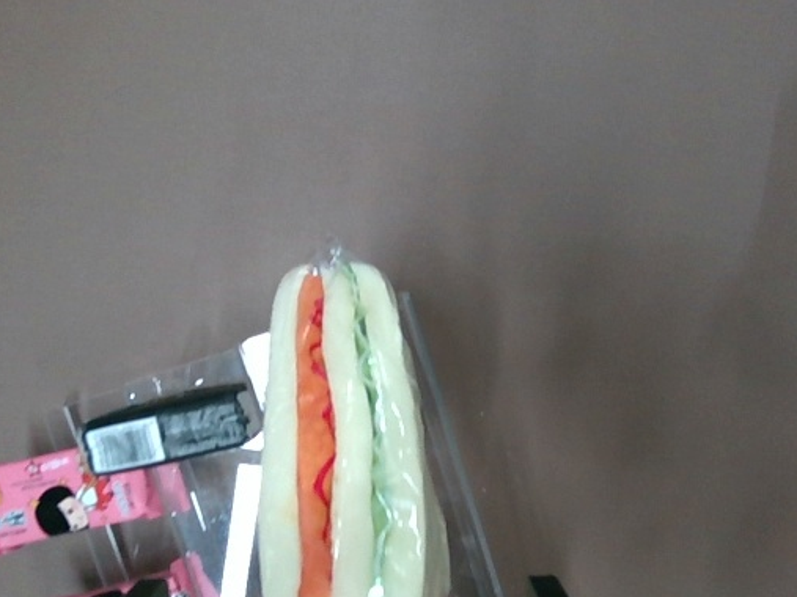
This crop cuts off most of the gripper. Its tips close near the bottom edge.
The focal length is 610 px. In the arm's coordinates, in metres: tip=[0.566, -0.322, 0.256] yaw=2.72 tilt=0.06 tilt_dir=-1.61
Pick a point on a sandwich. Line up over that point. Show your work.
Sandwich: at (345, 484)
Spot straight below the gripper: (370, 507)
Error right in the image ≈ -0.009 m
Error up in the image ≈ 0.009 m
Image right, in the arm's axes = (cos(yaw), sin(yaw)) = (cos(2.72), sin(2.72)) = (-0.912, 0.409)
Image up, in the arm's axes = (-sin(yaw), cos(yaw)) = (-0.409, -0.912)
Move = error right · image right + error up · image up = -0.009 · (-0.912, 0.409) + 0.009 · (-0.409, -0.912) = (0.005, -0.012) m
New position = tip + move = (0.566, -0.322) + (0.005, -0.012) = (0.571, -0.334) m
Length of the move = √(0.005² + (-0.012)²) = 0.013 m
Lined up to begin with (within 0.02 m)? 0.013 < 0.02, so yes
